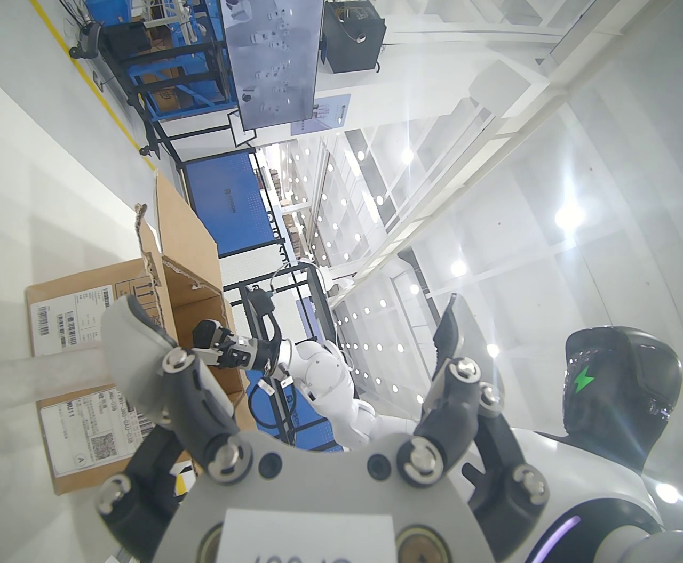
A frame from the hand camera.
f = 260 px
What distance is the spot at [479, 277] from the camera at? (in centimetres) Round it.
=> The spot at [479, 277] sits about 539 cm away.
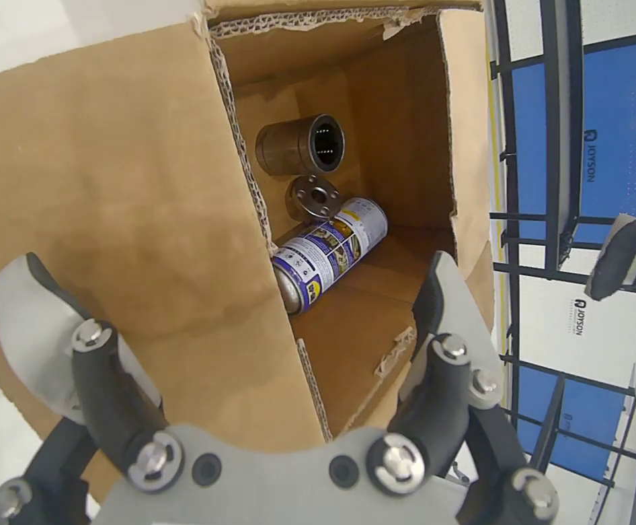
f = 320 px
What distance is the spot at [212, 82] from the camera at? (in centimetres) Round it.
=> The spot at [212, 82] sits about 10 cm away.
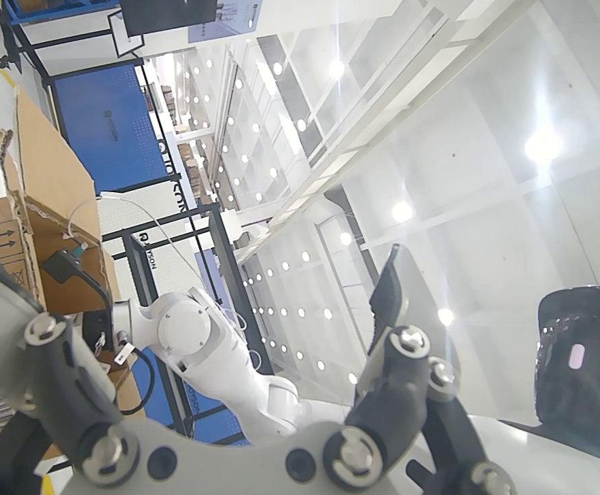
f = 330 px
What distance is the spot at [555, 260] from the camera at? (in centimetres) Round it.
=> The spot at [555, 260] sits about 509 cm away.
